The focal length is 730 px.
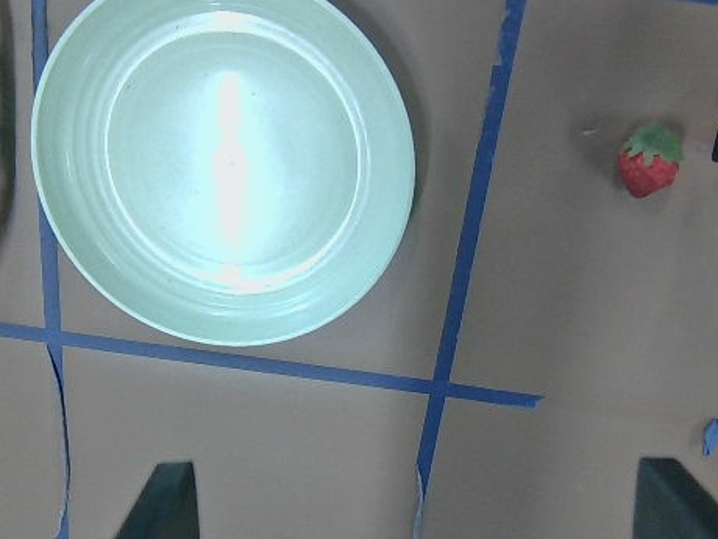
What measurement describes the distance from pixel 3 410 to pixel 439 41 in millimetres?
349

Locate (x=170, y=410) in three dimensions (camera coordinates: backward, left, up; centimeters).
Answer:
(-45.7, 11.8, -8.8)

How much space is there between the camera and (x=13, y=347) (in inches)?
17.61

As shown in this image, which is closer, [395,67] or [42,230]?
[395,67]

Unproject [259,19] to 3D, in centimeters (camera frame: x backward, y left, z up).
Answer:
(-35.8, 4.8, 12.0)

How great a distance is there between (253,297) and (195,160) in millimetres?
81

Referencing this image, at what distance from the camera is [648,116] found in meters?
0.38

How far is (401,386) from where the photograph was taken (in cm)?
44.2

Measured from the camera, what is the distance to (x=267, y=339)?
1.333 ft

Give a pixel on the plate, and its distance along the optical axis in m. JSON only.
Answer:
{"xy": [222, 153], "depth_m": 0.389}

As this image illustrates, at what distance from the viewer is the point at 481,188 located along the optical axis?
15.56 inches

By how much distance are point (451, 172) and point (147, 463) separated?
0.27 m

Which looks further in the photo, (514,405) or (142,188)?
(514,405)

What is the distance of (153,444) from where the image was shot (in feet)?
1.53

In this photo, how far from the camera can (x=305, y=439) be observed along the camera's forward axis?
0.46 metres

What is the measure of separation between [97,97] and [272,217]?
10.7cm

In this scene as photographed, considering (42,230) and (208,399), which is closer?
(42,230)

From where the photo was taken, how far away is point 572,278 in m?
0.41
